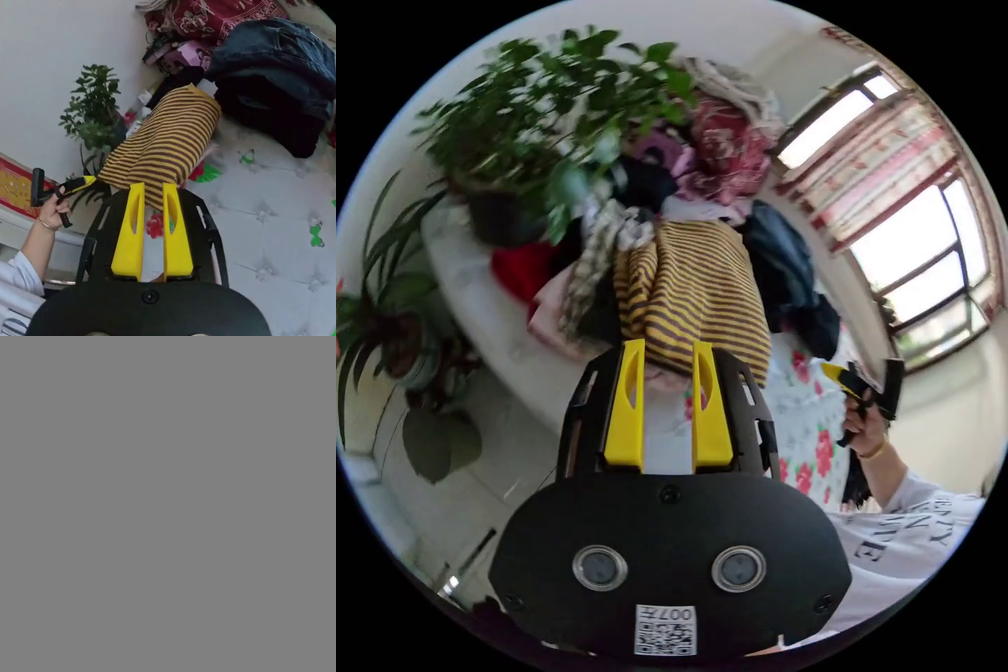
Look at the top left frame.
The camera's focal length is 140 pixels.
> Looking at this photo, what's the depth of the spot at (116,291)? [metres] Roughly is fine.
I'd estimate 0.04 m.
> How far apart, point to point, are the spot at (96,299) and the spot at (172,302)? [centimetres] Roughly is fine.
3 cm
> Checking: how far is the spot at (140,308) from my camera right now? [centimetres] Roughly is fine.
Somewhere near 3 cm.
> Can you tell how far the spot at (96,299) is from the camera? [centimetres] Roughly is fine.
I'd estimate 3 cm.
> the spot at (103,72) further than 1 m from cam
No.
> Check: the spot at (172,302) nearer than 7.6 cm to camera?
Yes.
